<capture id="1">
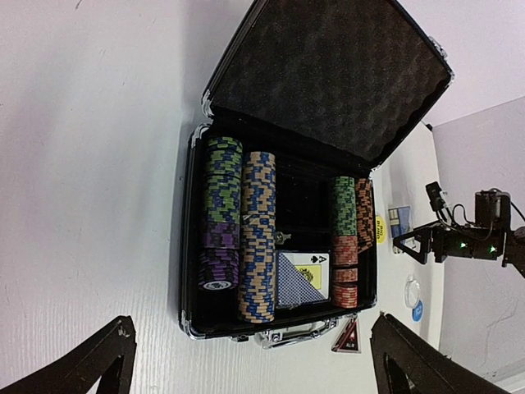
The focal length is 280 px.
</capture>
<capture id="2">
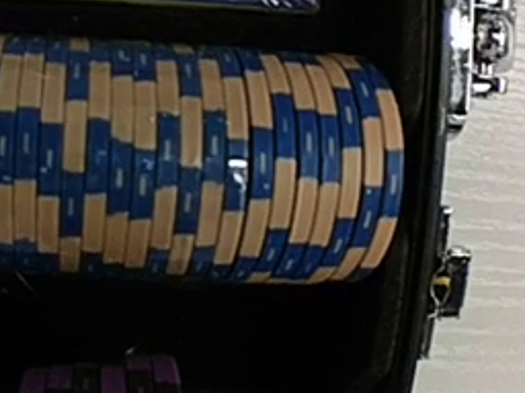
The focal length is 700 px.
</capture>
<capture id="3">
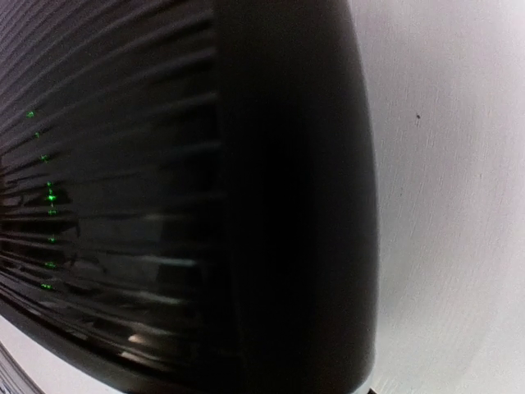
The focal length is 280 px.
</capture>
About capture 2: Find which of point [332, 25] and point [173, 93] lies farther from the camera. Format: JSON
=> {"estimate": "point [332, 25]"}
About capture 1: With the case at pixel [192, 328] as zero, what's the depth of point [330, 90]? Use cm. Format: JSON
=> {"estimate_cm": 7.7}
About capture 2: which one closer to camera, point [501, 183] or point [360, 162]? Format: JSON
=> {"estimate": "point [360, 162]"}
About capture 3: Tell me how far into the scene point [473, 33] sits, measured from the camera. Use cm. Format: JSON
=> {"estimate_cm": 6.3}
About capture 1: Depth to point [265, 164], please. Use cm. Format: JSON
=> {"estimate_cm": 29.2}
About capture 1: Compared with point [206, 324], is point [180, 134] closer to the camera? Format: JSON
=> {"estimate": false}
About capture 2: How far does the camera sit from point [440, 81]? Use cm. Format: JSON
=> {"estimate_cm": 11.4}
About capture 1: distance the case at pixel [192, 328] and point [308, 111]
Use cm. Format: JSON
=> {"estimate_cm": 26.5}
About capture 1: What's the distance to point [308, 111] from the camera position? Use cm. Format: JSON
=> {"estimate_cm": 31.8}
